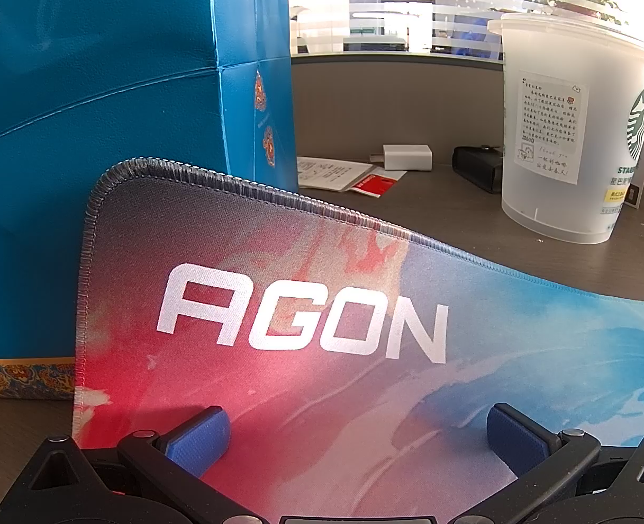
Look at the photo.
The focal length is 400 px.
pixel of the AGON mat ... (306, 293)
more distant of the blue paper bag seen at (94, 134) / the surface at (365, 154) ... the surface at (365, 154)
